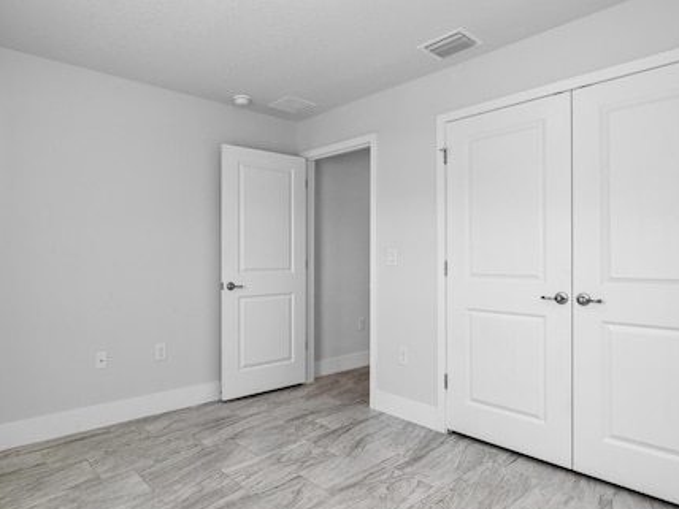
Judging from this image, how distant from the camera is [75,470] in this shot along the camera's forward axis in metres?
2.48

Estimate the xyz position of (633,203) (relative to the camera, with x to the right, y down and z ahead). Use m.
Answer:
(1.46, -0.25, 2.28)

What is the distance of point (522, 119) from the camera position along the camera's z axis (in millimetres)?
2698

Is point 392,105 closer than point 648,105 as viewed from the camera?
No

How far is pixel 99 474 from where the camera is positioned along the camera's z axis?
243cm

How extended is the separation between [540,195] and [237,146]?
240cm

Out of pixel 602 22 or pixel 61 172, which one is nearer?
pixel 602 22

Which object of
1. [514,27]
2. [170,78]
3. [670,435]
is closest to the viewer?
[670,435]

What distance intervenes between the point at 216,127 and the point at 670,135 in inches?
123

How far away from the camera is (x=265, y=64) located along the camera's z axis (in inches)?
120

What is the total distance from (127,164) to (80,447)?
1.96 m

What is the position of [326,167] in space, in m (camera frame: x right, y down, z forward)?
(-0.15, -0.91, 4.71)

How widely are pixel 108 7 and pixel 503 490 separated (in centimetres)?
323

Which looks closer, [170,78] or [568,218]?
[568,218]

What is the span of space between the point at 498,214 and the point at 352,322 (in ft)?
8.28

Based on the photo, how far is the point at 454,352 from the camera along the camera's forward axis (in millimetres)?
3035

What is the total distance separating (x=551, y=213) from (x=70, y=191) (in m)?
3.07

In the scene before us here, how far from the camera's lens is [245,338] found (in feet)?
12.4

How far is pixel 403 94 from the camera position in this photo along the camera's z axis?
11.1 ft

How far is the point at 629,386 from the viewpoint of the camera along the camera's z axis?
7.55ft

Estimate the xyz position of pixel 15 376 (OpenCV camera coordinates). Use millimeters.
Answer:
(-2066, 778, 2791)

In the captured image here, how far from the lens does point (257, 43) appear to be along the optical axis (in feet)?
9.00

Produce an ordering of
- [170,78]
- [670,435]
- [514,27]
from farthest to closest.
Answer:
[170,78]
[514,27]
[670,435]
